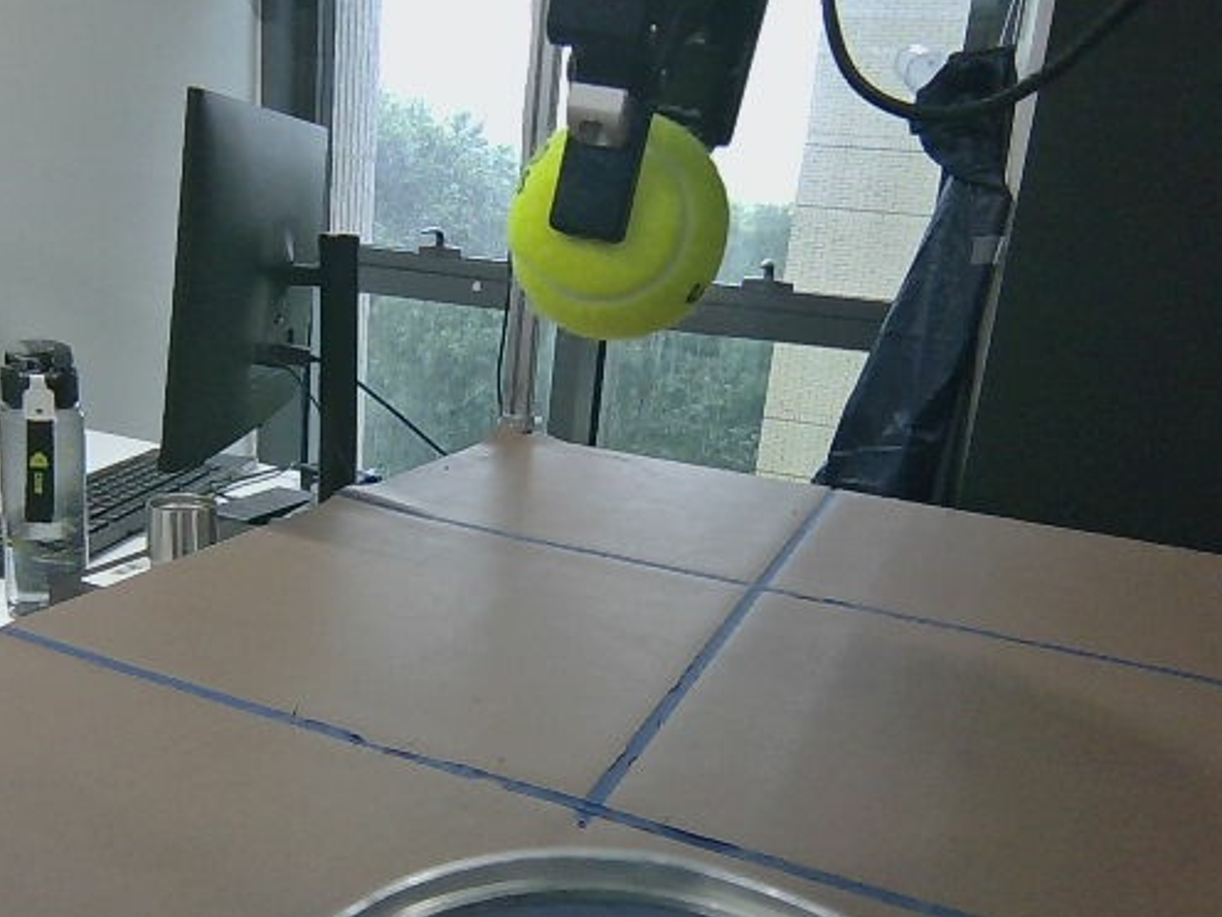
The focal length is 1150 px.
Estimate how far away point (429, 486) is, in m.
1.156
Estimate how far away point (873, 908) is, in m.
0.507
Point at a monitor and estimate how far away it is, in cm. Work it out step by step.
Location: (252, 181)
Opposite edges: (234, 442), (259, 108)
Apparent span = sqrt((259 - 234)^2 + (442 - 108)^2) = 335 px
Real span: about 31.5 cm
Depth = focal length * real span / apparent span = 1150 * 31.5 / 335 = 108.1 cm
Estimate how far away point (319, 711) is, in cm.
64.7
